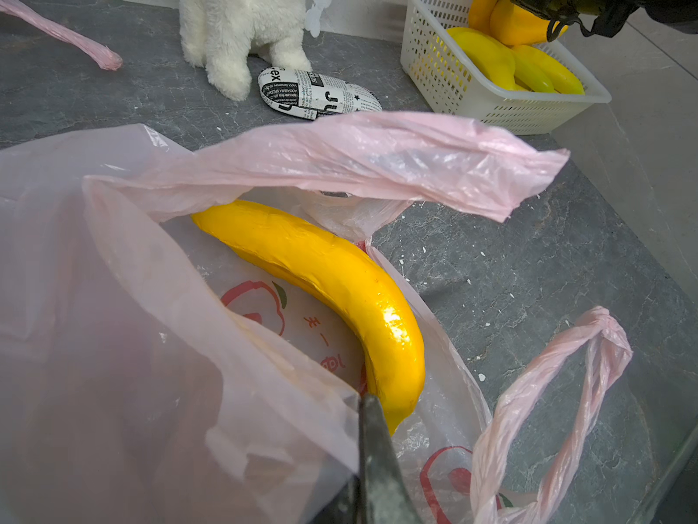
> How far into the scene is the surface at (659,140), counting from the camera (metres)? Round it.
0.49 metres
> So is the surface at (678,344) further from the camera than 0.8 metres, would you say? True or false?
false
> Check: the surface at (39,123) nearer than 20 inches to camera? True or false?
true
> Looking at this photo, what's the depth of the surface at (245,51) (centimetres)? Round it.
34 centimetres
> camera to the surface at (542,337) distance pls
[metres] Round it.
0.33 metres
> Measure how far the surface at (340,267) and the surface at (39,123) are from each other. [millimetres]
313 millimetres
